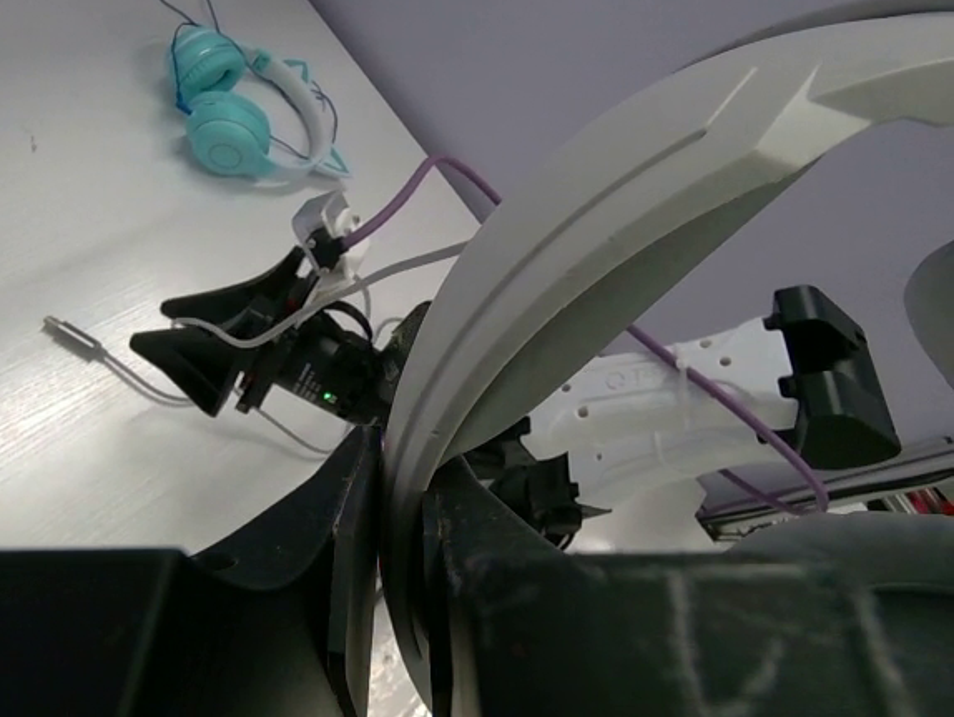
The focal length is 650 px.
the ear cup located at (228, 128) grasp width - 8.2 cm
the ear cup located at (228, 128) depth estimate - 65.5 cm
